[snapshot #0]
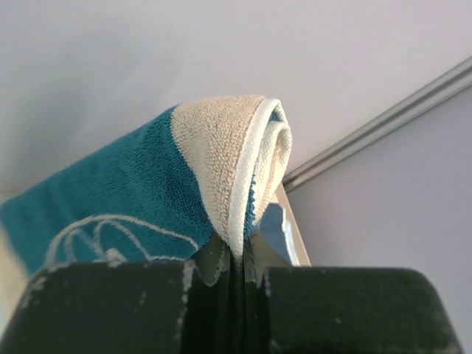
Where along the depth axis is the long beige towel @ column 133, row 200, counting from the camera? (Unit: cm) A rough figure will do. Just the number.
16
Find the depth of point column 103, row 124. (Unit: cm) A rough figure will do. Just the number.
29
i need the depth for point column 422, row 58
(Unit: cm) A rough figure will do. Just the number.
34
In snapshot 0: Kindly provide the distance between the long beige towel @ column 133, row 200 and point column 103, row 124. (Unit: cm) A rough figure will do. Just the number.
16
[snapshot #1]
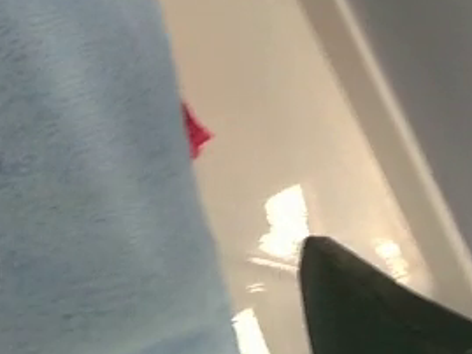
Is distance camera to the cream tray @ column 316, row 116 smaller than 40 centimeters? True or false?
true
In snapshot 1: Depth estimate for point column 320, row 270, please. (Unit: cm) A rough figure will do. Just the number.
14
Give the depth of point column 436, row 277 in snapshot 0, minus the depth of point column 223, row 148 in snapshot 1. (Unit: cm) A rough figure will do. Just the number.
14
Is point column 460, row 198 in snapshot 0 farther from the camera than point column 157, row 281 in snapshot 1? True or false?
true
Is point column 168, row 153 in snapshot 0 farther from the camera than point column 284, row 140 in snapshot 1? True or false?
false
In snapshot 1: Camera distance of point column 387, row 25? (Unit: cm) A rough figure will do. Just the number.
28
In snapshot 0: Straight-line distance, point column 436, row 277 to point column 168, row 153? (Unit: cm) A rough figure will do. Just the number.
43
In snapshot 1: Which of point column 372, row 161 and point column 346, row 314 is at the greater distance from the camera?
point column 372, row 161
